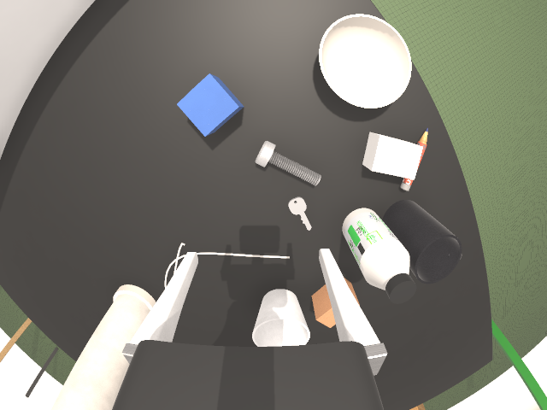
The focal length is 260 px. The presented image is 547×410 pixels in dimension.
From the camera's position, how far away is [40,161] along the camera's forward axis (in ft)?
1.047

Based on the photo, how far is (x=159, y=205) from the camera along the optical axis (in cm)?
35.0

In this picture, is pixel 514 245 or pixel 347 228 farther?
pixel 514 245

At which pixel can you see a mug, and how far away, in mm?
[420,237], 266 mm

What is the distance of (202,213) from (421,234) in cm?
28.6

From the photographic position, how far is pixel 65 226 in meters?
0.366

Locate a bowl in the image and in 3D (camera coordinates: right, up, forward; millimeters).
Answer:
[365, 61], at (114, 179, 275)

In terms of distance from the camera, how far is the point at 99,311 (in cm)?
44.2

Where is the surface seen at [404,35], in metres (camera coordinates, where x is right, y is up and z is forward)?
(0.595, 0.769, 0.896)

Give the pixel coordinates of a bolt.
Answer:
(285,164)

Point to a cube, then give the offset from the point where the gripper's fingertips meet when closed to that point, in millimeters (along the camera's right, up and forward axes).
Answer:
[209, 104], offset (-58, 137, 103)

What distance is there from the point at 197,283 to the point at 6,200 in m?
0.471

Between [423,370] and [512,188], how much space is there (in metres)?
1.398

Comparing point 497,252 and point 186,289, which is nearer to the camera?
point 186,289

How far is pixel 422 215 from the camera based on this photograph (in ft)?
0.967

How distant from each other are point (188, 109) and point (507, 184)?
5.877 ft

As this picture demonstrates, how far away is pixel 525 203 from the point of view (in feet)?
3.947

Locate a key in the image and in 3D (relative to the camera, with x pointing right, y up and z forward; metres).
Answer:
(299, 210), at (0.035, -0.008, 0.350)

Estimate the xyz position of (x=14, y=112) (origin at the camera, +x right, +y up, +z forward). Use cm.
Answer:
(-45.2, 16.2, 27.0)

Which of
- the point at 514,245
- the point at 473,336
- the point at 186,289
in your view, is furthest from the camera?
the point at 514,245

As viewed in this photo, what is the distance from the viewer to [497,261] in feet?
4.503

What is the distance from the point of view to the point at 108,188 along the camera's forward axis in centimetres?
34.0

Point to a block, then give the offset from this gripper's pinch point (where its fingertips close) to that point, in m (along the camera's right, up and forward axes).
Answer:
[391,155], offset (0.152, 0.090, 0.136)
